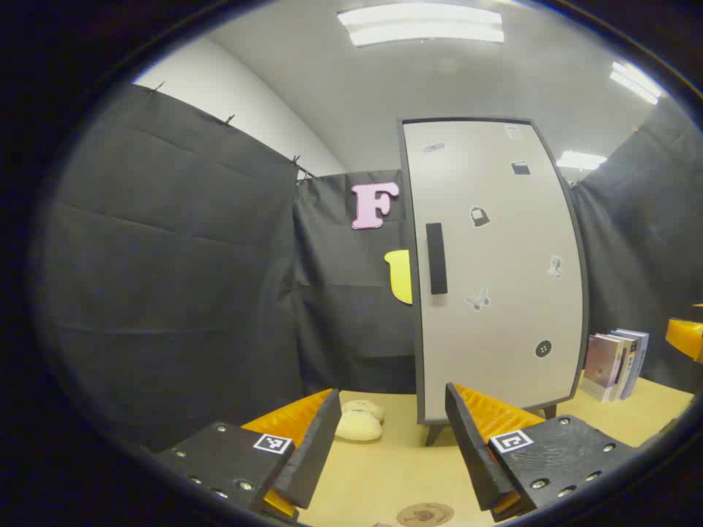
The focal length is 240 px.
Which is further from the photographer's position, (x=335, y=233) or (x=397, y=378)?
(x=335, y=233)

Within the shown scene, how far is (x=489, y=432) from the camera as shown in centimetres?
6.8

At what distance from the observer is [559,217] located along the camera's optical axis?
35.6 cm

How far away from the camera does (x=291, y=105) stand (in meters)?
2.339

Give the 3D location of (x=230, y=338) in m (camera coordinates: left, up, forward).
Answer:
(0.565, -0.378, 0.918)

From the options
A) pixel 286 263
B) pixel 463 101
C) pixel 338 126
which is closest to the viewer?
pixel 286 263

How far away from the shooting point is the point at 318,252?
4.945 feet

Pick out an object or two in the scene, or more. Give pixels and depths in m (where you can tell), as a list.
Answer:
- coaster (425,514)
- table (386,468)
- cabinet door (496,271): 0.400 m

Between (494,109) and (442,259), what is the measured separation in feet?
10.260

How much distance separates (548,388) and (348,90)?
329.4cm

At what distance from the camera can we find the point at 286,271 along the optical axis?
54.41 inches

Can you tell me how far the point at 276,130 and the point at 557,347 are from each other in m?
2.831

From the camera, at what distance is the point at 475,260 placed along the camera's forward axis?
1.373 feet

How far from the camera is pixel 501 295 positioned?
389 millimetres

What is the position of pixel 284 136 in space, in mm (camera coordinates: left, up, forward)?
(805, 1593, 2194)

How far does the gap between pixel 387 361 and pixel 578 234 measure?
3.845 feet

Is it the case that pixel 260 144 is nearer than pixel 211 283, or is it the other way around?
pixel 211 283

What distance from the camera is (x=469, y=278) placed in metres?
0.416
